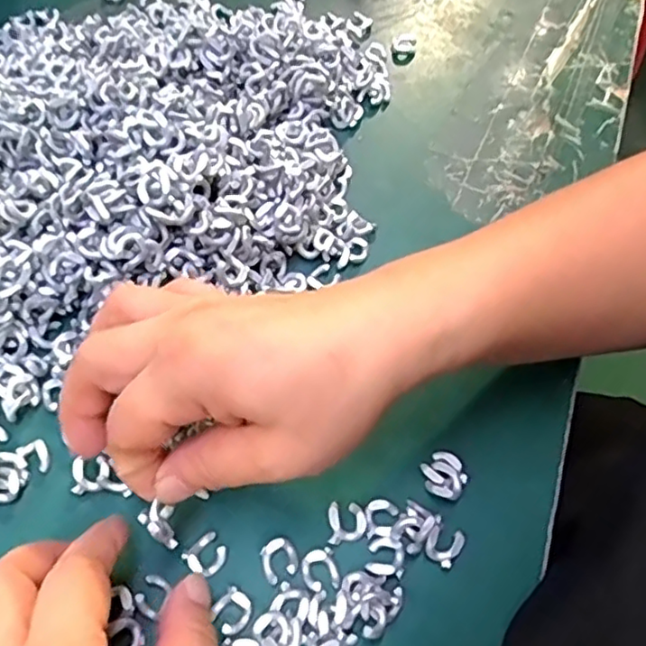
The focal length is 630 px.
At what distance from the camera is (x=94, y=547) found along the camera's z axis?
0.213m

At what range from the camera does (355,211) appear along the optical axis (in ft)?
1.102

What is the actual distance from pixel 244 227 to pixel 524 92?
20.8 centimetres

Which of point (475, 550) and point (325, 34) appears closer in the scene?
point (475, 550)

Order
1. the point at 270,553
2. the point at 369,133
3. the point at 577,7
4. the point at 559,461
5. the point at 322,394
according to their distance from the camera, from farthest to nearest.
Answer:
the point at 577,7 → the point at 369,133 → the point at 559,461 → the point at 270,553 → the point at 322,394

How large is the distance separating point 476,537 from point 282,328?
0.131m

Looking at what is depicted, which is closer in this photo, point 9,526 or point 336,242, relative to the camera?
point 9,526

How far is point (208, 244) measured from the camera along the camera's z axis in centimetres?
29.4

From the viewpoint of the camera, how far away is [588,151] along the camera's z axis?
0.368m

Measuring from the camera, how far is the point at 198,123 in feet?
1.003

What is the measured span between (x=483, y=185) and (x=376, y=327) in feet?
0.602

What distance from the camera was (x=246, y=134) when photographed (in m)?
0.330

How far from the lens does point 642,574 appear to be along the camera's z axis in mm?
197

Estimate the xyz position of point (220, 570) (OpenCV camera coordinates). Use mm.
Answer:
(-41, 99, 249)

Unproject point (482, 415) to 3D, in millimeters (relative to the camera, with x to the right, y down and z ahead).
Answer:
(73, 43, 288)

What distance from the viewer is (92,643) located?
18.5 centimetres

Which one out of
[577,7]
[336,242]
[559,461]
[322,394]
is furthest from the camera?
[577,7]

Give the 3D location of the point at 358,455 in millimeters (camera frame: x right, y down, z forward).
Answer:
(16, 58, 273)

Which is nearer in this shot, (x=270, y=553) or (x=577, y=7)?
(x=270, y=553)

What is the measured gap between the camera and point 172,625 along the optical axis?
0.690 feet

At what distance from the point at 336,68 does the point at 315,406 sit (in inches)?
9.95

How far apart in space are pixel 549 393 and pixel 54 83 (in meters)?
0.302

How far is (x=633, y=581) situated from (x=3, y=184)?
0.322 m
